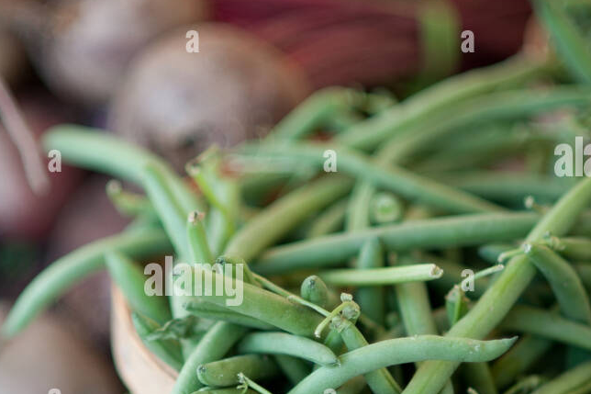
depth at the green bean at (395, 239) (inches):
19
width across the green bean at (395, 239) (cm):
1
